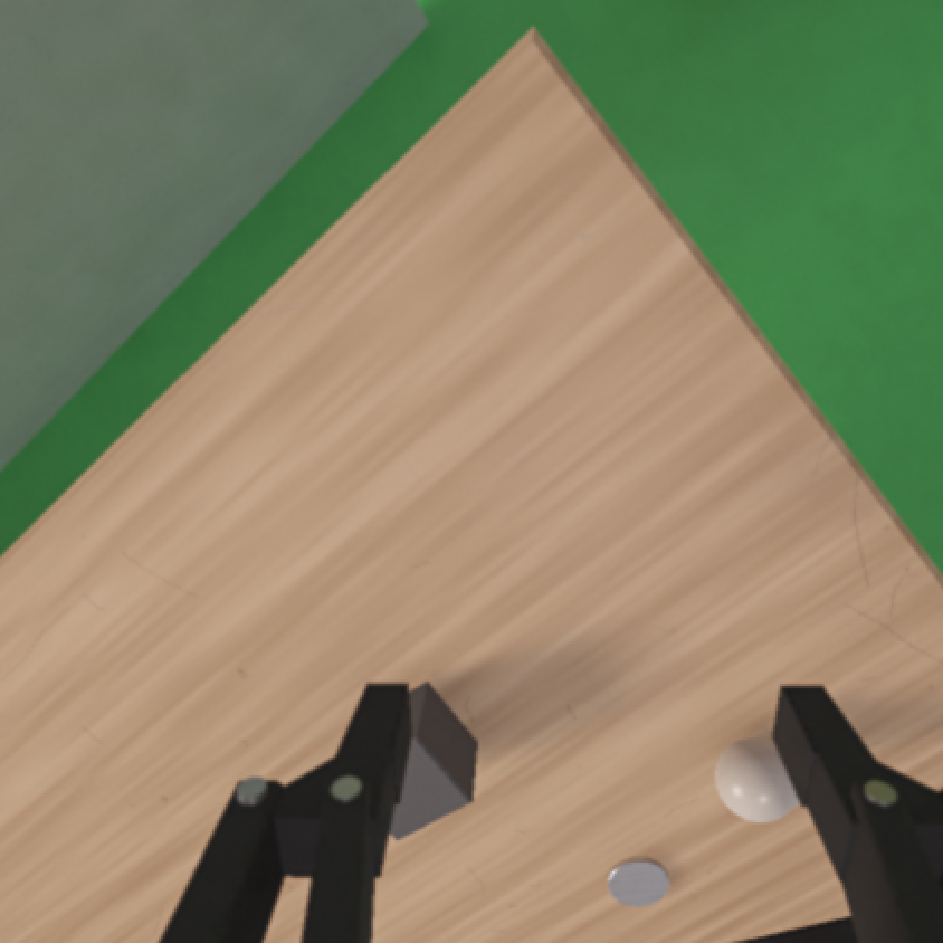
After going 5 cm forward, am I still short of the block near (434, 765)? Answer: Nope.
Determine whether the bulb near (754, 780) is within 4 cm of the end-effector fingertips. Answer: Nope.
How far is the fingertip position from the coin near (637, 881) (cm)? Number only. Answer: 10.6
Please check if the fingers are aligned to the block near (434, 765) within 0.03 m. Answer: Nope.
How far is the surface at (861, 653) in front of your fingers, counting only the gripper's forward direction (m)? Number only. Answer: 0.046
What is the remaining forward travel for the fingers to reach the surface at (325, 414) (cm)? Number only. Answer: 4.9
